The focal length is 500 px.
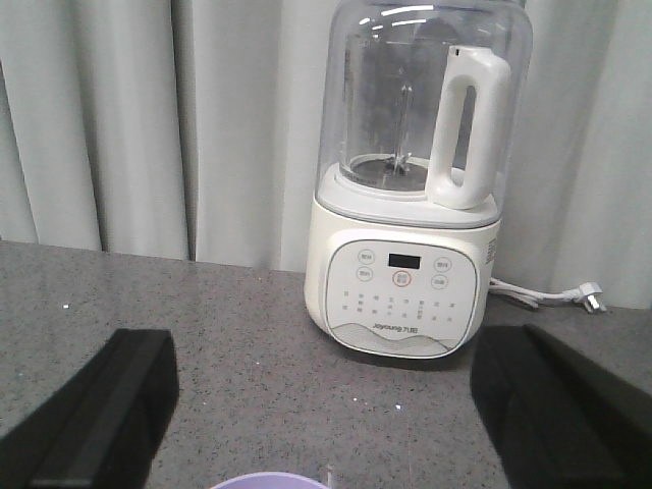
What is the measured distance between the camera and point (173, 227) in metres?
0.719

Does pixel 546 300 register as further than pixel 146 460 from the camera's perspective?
Yes

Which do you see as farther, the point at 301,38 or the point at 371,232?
the point at 301,38

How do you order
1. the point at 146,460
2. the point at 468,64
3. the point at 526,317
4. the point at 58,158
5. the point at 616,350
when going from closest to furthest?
the point at 146,460 → the point at 468,64 → the point at 616,350 → the point at 526,317 → the point at 58,158

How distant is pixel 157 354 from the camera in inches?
3.82

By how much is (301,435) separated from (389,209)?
224mm

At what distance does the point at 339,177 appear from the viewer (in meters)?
0.553

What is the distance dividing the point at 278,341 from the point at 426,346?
0.166m

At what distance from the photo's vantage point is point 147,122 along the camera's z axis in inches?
25.98

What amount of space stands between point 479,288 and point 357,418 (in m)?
0.170

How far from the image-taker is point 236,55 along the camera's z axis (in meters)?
0.619

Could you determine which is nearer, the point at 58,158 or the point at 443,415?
the point at 443,415

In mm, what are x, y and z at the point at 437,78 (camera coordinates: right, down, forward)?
(107, -142, 483)

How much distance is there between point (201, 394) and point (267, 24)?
1.419 feet

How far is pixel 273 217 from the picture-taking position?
70.6 centimetres

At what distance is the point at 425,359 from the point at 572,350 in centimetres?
48.3

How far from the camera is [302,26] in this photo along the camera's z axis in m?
0.599

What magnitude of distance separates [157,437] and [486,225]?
0.445m

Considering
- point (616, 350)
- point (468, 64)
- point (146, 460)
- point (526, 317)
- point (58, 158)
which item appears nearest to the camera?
point (146, 460)

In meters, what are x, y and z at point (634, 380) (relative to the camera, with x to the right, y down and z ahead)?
(0.329, 0.163, 0.544)

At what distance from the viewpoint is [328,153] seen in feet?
1.868

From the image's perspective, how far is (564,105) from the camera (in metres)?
0.614

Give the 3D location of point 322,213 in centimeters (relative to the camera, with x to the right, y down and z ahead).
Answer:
(-0.3, -1.5, 51.1)
